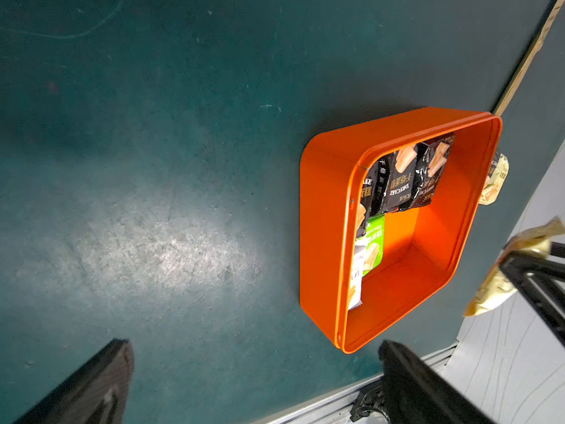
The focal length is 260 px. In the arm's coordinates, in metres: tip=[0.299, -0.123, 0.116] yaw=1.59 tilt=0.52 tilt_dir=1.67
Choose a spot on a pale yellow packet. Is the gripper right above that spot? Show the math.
Pale yellow packet: pixel (490, 300)
Spot straight below the gripper: (180, 232)
Offset right in the image ≈ 0.200 m
Offset up in the image ≈ -0.058 m
Image right, in the arm's axes = (cos(yaw), sin(yaw)) = (cos(1.59), sin(1.59)) = (-0.019, 1.000)
Image up, in the arm's axes = (-sin(yaw), cos(yaw)) = (-1.000, -0.019)
Move = offset right · image right + offset up · image up = 0.200 · (-0.019, 1.000) + (-0.058) · (-1.000, -0.019) = (0.054, 0.201) m
Goal = tip + move = (0.299, -0.123) + (0.054, 0.201) = (0.353, 0.078) m
Length of the move = √(0.054² + 0.201²) = 0.208 m
Lined up (within 0.02 m)? 0.208 ≥ 0.02, so no
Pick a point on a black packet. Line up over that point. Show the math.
Black packet: pixel (425, 183)
Spot straight below the gripper: (180, 232)
Offset right in the image ≈ 0.224 m
Offset up in the image ≈ 0.004 m
Image right, in the arm's axes = (cos(yaw), sin(yaw)) = (cos(1.59), sin(1.59)) = (-0.019, 1.000)
Image up, in the arm's axes = (-sin(yaw), cos(yaw)) = (-1.000, -0.019)
Move = offset right · image right + offset up · image up = 0.224 · (-0.019, 1.000) + 0.004 · (-1.000, -0.019) = (-0.008, 0.224) m
Goal = tip + move = (0.299, -0.123) + (-0.008, 0.224) = (0.291, 0.101) m
Length of the move = √((-0.008)² + 0.224²) = 0.224 m
Lined up before moving (within 0.02 m)? 0.224 ≥ 0.02, so no
